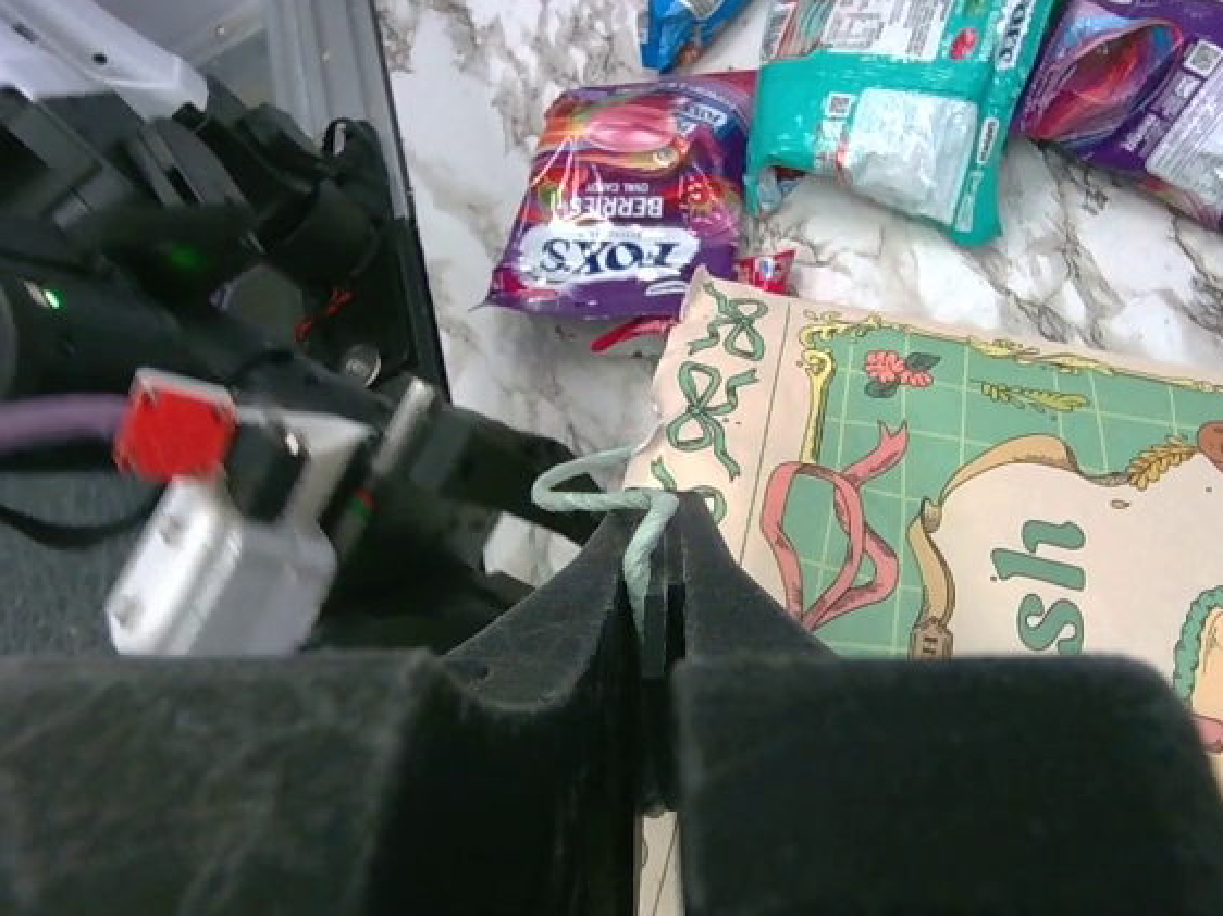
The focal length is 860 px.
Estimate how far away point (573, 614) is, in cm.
8.9
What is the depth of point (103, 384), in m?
0.218
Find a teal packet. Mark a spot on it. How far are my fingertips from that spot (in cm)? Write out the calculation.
Where the fingertips would meet: at (658, 503), depth ≈ 14.9 cm
Teal packet: at (891, 83), depth ≈ 40.6 cm
Ahead = object depth - fingertip depth = 40.6 - 14.9 = 25.7 cm
Right of the fingertips ≈ 9.8 cm
Down from the fingertips ≈ -16.7 cm
Distance = √(ahead² + right² + down²) = √(25.7² + 9.8² + (-16.7)²) = 32.2 cm
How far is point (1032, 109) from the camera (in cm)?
38.2
